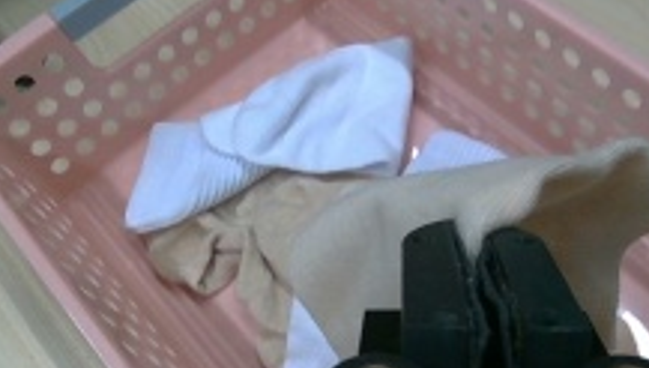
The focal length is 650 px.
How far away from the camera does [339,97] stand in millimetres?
336

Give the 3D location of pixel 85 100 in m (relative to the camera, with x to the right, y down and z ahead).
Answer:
(-0.112, -0.039, 0.331)

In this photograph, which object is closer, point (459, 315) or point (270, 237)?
point (459, 315)

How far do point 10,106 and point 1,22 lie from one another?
0.16m

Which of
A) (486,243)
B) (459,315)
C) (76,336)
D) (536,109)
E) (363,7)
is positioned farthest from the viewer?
(363,7)

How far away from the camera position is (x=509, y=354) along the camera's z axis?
0.247 feet

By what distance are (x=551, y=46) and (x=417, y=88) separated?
95mm

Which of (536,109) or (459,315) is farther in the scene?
(536,109)

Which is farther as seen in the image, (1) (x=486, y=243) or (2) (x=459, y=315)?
(1) (x=486, y=243)

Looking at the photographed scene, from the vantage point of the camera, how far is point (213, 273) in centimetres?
30.9

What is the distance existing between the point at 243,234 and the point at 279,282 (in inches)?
1.11

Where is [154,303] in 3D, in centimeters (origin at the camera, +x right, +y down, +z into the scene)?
(-7.8, 5.7, 31.4)

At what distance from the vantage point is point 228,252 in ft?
1.00

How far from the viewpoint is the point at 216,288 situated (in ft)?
1.01

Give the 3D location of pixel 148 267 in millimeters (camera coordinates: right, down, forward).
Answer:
(-83, 41, 324)

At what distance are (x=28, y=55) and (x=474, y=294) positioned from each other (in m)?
0.27

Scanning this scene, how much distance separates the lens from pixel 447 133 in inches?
12.33

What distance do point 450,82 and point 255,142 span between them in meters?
0.11

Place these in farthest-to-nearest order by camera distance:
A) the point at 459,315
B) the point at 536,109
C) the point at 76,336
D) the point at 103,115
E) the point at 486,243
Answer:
the point at 103,115 > the point at 76,336 > the point at 536,109 > the point at 486,243 > the point at 459,315

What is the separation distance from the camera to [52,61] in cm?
31.6

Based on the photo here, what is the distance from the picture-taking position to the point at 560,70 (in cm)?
26.5

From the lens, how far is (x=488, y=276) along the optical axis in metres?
0.09

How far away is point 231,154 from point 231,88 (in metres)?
0.06
